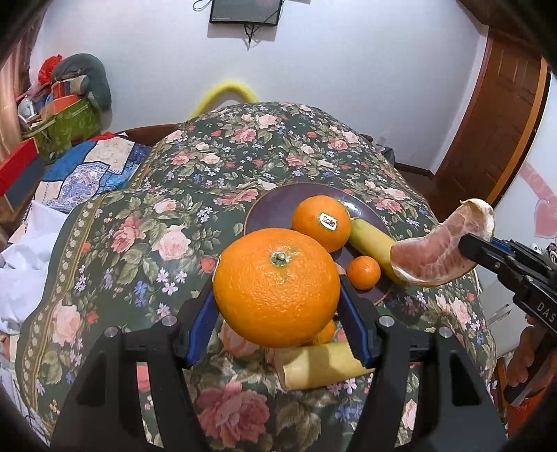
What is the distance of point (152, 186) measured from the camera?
37.6 cm

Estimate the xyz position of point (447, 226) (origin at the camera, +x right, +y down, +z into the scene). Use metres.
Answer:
(0.138, 0.002, 0.135)

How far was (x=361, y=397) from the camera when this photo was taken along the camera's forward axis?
5.09 inches

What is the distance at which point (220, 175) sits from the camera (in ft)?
1.283

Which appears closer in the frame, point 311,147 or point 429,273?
point 429,273

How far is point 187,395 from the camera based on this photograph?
0.042 meters

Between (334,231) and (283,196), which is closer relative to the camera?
(334,231)

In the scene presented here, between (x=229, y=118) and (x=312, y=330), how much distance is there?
1.892 ft

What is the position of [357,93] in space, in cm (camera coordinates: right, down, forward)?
(56.8, -94.6, 126.8)

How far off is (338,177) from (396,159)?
1.775 meters

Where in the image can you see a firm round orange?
(276,290)

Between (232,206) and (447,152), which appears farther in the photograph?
(447,152)

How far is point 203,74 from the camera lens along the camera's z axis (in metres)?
1.040

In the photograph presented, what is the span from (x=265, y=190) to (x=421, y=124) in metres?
1.951

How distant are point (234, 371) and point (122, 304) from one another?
0.121 metres

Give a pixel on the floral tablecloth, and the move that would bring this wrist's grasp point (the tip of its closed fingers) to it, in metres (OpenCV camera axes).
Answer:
(146, 243), offset (-0.145, -0.013, 0.072)

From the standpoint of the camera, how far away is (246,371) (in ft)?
0.466

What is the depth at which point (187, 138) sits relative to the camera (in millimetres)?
497

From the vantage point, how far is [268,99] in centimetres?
125.3
